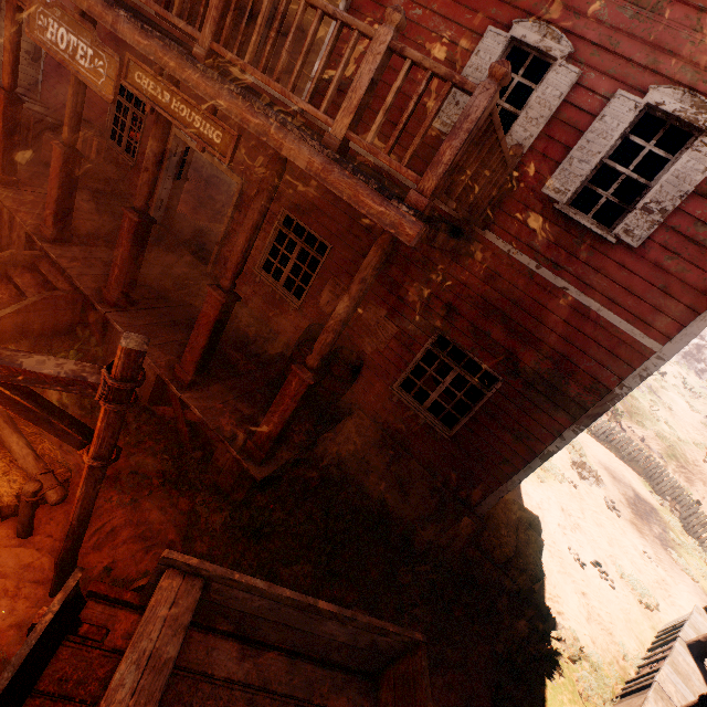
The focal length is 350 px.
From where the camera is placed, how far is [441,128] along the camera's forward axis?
554 centimetres

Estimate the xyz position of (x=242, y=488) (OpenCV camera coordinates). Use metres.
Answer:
(-1.63, 1.99, 5.19)

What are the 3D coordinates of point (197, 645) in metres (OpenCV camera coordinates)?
(-1.40, 2.61, 3.16)

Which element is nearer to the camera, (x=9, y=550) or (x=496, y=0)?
(x=9, y=550)

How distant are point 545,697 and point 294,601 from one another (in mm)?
5319

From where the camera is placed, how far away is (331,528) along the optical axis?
5.70 meters

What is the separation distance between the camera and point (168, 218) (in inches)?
384

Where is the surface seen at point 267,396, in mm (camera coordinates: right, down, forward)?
(-1499, 744, 6188)

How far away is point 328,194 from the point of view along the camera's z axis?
6727mm

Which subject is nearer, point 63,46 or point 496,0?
point 63,46

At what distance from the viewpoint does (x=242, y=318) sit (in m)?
7.68

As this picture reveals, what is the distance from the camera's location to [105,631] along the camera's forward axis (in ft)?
9.57

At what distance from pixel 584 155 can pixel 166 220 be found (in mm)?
9533

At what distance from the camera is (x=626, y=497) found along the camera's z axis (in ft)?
46.0

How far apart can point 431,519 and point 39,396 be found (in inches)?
262

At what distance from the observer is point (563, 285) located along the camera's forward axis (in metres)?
5.25

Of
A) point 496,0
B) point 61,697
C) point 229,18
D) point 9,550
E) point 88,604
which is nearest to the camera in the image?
point 61,697

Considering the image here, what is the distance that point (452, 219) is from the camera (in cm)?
579

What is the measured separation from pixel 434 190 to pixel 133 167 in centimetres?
945

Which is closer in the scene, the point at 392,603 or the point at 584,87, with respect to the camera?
the point at 584,87

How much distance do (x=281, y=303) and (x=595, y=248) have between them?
5.72 metres

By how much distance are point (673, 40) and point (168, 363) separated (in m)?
7.93

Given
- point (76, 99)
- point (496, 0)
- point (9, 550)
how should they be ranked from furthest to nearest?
1. point (76, 99)
2. point (496, 0)
3. point (9, 550)
